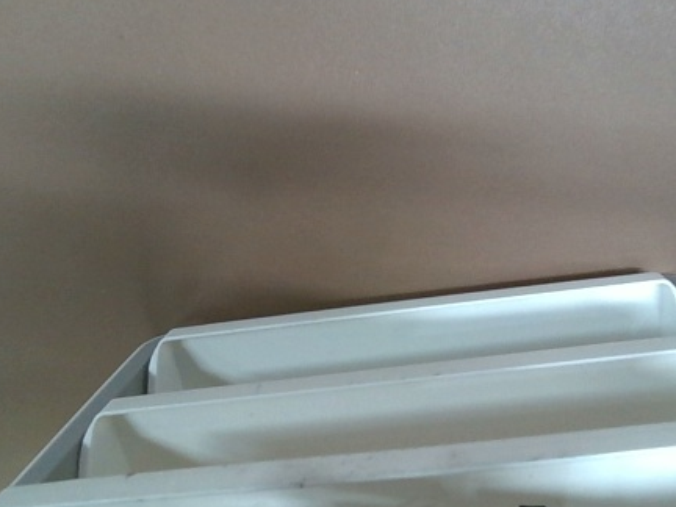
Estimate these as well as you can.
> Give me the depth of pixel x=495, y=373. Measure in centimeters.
Roughly 22.6 cm
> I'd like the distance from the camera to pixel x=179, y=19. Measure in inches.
Roughly 11.0 in
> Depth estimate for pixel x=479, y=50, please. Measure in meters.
Roughly 0.269 m
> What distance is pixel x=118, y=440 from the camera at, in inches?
Roughly 9.9 in
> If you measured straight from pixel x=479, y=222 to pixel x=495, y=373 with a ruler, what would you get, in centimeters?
Roughly 9.3 cm
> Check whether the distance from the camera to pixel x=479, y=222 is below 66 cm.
Yes
